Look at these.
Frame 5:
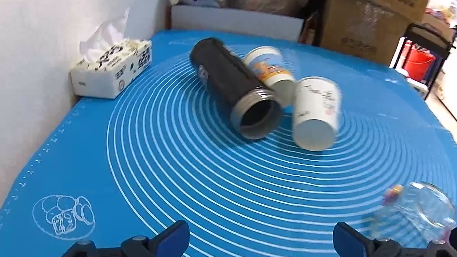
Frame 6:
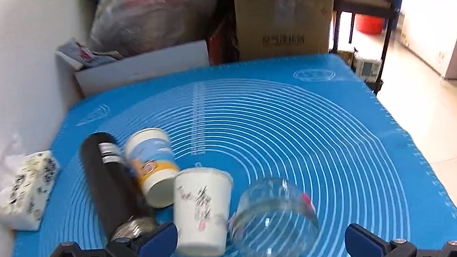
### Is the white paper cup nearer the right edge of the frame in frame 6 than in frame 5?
no

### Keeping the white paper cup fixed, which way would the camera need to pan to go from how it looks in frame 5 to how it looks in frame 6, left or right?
right

